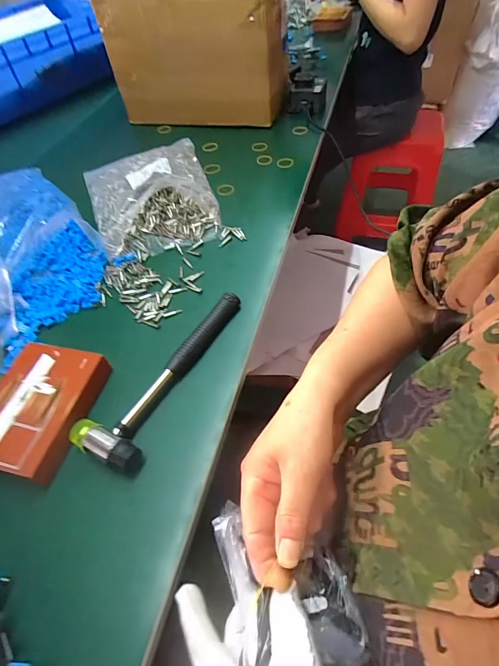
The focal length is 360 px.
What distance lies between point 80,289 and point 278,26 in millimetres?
631

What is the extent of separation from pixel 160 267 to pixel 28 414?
0.257 meters

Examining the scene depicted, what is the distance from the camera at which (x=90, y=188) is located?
26.64 inches

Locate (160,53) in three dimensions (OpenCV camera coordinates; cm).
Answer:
(-17.6, -55.5, 71.6)

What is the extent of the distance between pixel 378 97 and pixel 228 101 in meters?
0.624

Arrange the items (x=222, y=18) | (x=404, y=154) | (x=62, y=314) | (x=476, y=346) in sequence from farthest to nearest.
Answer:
1. (x=404, y=154)
2. (x=222, y=18)
3. (x=62, y=314)
4. (x=476, y=346)

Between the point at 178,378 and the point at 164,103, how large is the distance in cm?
67.3

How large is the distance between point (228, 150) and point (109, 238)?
16.28 inches

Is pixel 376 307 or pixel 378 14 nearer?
pixel 376 307

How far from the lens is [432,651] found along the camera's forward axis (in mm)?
187

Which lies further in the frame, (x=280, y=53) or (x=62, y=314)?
(x=280, y=53)

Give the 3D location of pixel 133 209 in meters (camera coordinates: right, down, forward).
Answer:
(-0.191, -0.203, 0.594)

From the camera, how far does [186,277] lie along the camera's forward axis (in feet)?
1.676

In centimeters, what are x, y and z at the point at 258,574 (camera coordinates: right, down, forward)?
(0.6, 16.9, 25.2)

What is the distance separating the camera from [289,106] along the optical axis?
823 mm

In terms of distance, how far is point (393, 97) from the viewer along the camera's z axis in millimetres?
1124

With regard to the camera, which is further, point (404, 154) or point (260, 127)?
point (404, 154)

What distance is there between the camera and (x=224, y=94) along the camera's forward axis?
30.23 inches

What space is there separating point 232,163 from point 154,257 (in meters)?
0.439

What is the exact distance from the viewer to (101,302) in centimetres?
49.9

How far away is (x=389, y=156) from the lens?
1332 millimetres

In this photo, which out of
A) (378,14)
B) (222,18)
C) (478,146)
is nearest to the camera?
(222,18)

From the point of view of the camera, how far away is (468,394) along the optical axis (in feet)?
0.738
